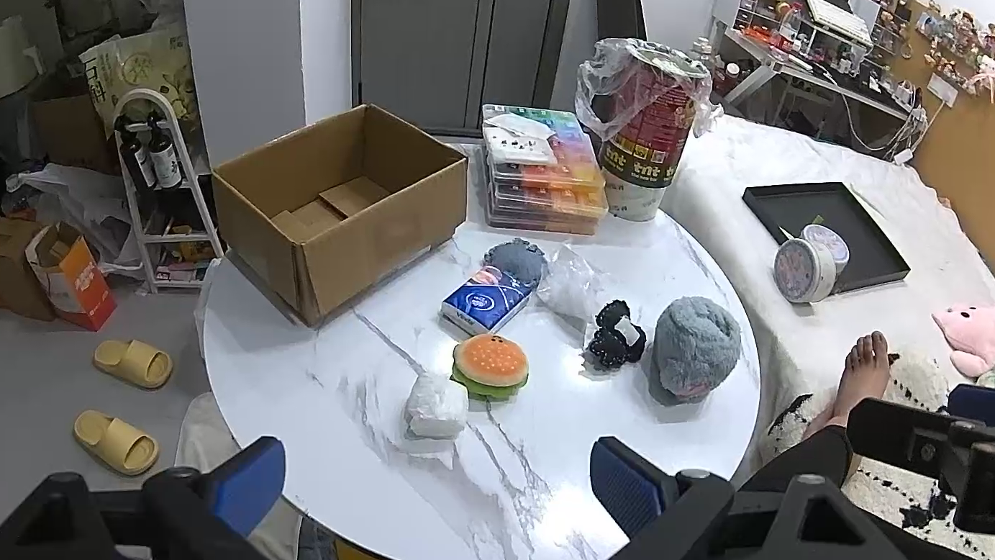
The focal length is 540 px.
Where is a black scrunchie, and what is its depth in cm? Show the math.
Pixel: (614, 335)
Edge pixels: (597, 314), (627, 362)
Span in the image = √((627 - 597)² + (362 - 314)²) = 57 px
True span ≈ 5.2 cm
Distance = focal length × true span / span in the image = 540 × 5.2 / 57 = 49.3 cm
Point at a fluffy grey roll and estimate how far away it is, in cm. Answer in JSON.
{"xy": [694, 353], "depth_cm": 41.2}
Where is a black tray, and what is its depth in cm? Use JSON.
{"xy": [868, 245], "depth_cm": 107.7}
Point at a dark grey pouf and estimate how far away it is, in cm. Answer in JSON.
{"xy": [517, 261], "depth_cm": 53.2}
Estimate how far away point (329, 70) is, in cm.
136.0
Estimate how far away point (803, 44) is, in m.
1.467
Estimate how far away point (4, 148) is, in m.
1.329
